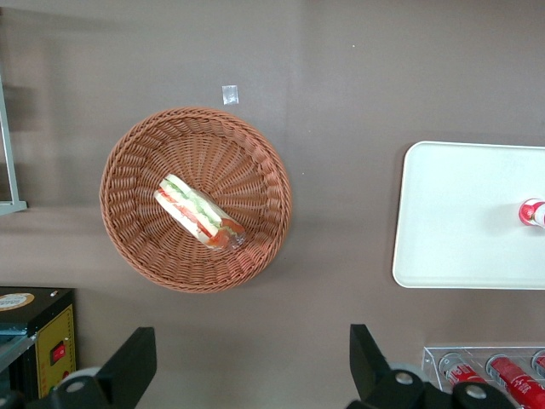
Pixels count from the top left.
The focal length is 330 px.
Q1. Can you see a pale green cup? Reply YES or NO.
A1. NO

Q2. Locate the basket and estimate the distance from the camera (inches).
A2. (x=197, y=119), 19.7 in

Q3. For this image, is the point at (x=255, y=152) less than 8 in away from the camera? Reply YES or NO.
A3. NO

Q4. Find a sandwich and give the pixel.
A4. (x=200, y=214)

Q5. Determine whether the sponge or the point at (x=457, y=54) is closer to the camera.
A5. I can't see the sponge here.

Q6. 30 in — is the point at (x=490, y=121) closer than that to the camera? Reply YES or NO.
A6. YES

